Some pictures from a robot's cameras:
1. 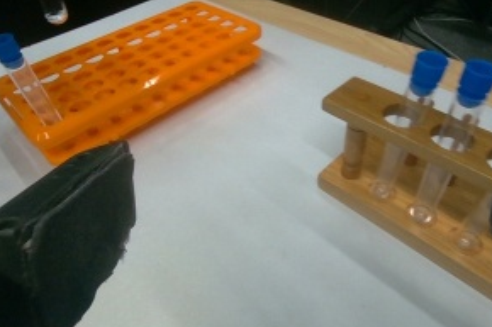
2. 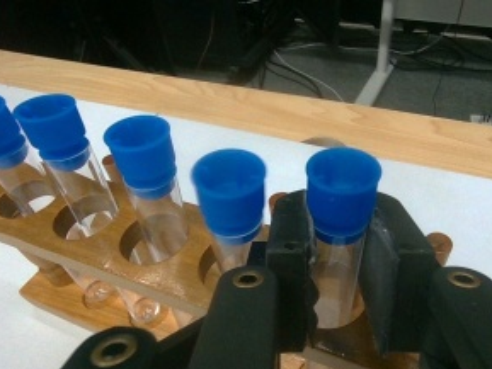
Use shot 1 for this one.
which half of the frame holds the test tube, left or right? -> left
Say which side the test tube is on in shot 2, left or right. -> left
